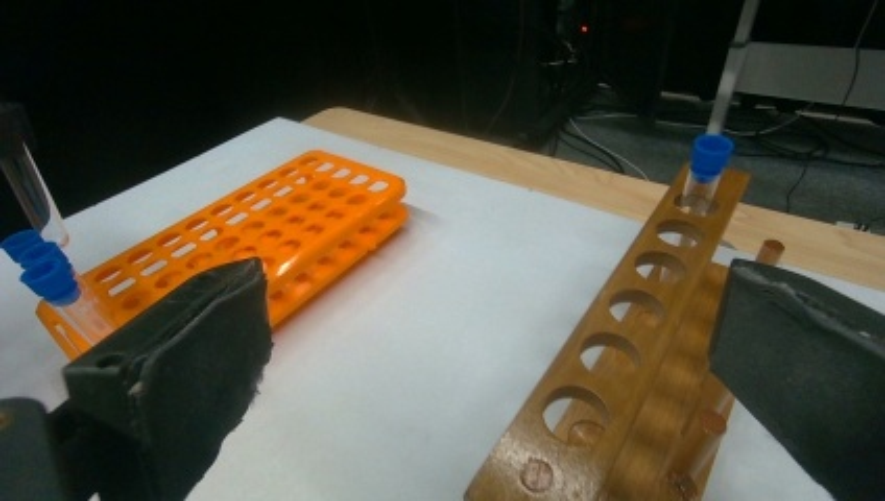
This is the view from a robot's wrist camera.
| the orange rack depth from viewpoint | 347 mm |
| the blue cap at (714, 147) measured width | 16 mm |
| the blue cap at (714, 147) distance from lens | 220 mm |
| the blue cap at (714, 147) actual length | 23 mm |
